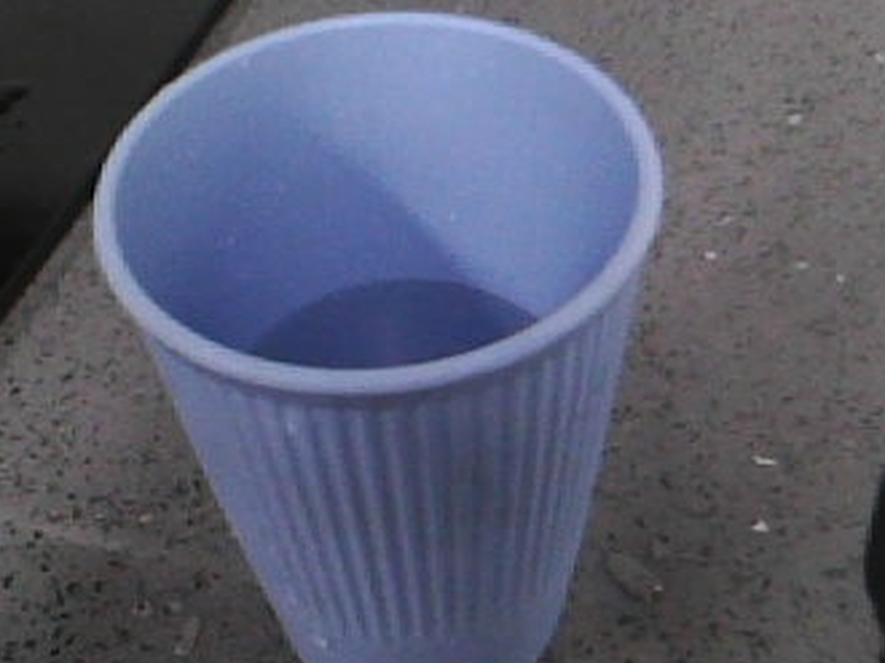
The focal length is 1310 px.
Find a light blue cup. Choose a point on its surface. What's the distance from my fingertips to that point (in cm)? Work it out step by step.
Where the fingertips would meet: at (425, 514), depth ≈ 11.7 cm
Light blue cup: at (382, 224), depth ≈ 23.7 cm
Forward = object depth - fingertip depth = 23.7 - 11.7 = 12.0 cm
Right of the fingertips ≈ -0.7 cm
Down from the fingertips ≈ -2.0 cm
Distance = √(forward² + right² + down²) = √(12.0² + (-0.7)² + (-2.0)²) = 12.2 cm
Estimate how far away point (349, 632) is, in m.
0.213
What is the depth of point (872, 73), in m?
0.371
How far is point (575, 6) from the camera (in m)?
0.405
